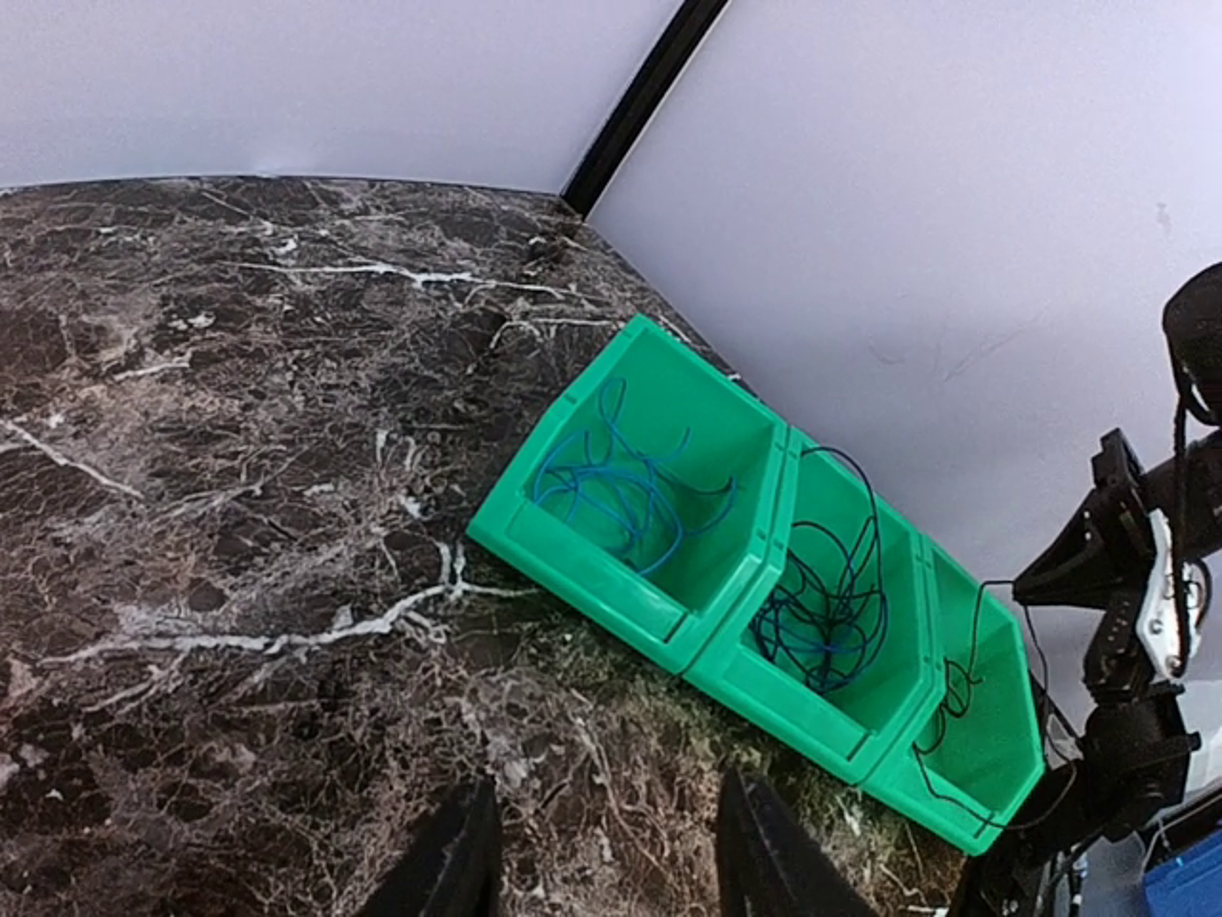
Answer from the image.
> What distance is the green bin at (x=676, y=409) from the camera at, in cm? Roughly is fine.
41 centimeters
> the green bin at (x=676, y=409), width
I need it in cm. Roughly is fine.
12 centimeters
